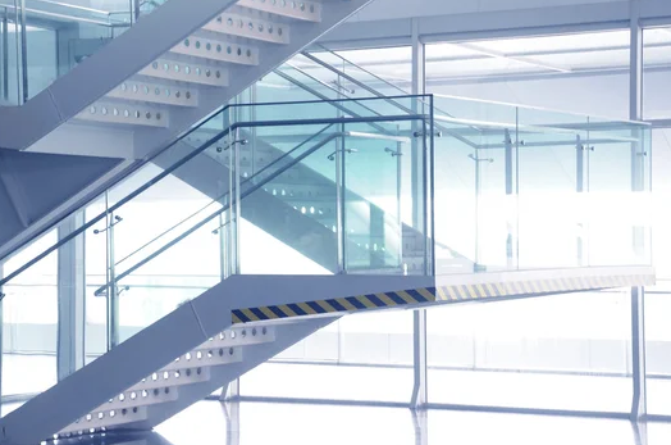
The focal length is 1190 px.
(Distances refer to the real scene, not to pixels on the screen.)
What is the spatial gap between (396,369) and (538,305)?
1.66m

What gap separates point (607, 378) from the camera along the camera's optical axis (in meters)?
12.0

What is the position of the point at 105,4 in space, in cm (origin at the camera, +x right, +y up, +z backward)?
(-157, 149, -811)

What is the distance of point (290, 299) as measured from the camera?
760 centimetres

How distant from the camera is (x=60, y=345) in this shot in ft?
28.5

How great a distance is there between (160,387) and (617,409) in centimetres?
446

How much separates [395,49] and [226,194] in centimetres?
491

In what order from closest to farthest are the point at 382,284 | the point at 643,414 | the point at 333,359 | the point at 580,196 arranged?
1. the point at 382,284
2. the point at 580,196
3. the point at 643,414
4. the point at 333,359

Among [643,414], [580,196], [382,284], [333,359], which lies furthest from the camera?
[333,359]

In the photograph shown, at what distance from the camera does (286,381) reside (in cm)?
1275

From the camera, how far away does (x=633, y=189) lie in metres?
9.33

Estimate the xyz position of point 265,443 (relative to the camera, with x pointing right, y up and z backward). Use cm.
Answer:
(-55, -175, -945)

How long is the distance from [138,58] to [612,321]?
6.77 metres

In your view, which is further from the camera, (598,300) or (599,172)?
(598,300)

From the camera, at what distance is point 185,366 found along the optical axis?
9107 millimetres

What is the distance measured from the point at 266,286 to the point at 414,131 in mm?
1370

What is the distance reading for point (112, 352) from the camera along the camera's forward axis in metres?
8.44

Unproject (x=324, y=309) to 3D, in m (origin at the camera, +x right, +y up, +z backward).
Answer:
(-0.07, -0.55, -7.54)

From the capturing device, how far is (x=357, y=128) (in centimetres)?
758

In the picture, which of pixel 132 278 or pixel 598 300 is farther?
pixel 598 300

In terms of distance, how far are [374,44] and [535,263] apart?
4231 mm

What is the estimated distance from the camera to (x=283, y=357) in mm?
13719

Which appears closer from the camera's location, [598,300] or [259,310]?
[259,310]
